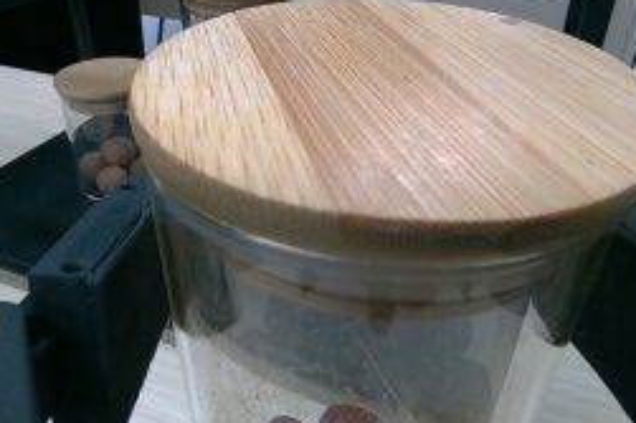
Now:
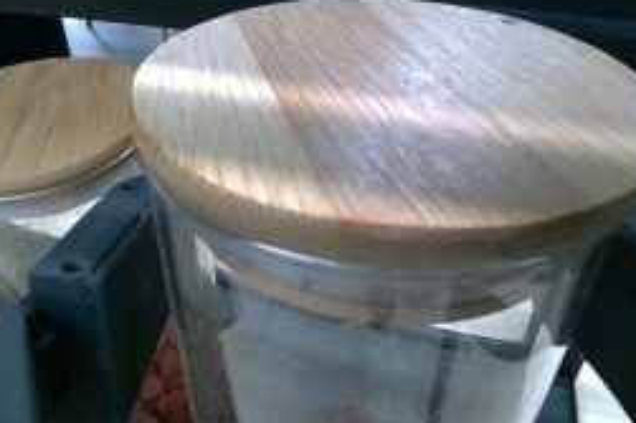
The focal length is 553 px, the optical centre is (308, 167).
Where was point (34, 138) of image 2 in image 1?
out of view
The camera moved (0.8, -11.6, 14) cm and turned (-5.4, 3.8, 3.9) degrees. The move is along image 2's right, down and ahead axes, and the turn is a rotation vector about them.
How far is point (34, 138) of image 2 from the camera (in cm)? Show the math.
Match in image 1: out of view, so can't triangulate
Depth by eye ≈ 14.7 cm
